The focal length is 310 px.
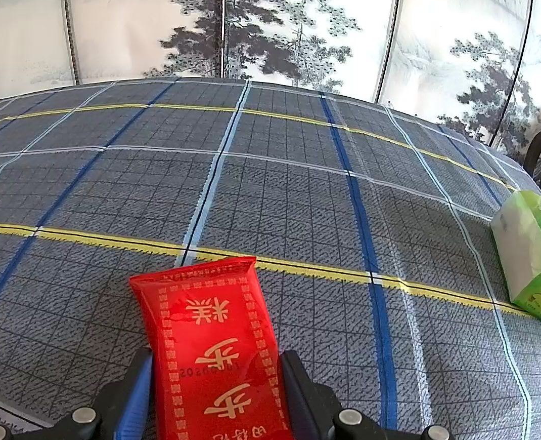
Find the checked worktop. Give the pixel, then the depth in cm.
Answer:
(271, 177), 22.8 cm

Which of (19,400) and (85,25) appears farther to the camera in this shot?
(85,25)

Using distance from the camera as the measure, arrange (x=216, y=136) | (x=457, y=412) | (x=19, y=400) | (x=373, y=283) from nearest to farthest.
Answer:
(x=19, y=400)
(x=457, y=412)
(x=373, y=283)
(x=216, y=136)

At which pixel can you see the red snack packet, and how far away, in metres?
[221,370], 0.100 metres

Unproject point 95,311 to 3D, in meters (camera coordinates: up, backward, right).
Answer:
(-0.041, -0.123, -0.081)

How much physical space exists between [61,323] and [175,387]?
6.9 cm

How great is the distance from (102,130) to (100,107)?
8.1 centimetres

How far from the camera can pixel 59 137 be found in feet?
0.841

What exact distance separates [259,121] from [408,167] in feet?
0.512

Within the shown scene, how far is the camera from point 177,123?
0.288 m

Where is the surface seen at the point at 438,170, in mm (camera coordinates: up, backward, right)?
(61, -306, 187)

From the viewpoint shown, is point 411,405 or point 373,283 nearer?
point 411,405

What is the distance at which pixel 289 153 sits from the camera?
0.262 metres

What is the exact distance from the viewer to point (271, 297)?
147mm

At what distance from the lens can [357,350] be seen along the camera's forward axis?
0.429ft

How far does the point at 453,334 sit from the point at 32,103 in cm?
56.6

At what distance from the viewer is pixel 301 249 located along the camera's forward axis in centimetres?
17.5

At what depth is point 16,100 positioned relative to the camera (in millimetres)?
378

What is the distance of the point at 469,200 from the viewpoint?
0.896 ft
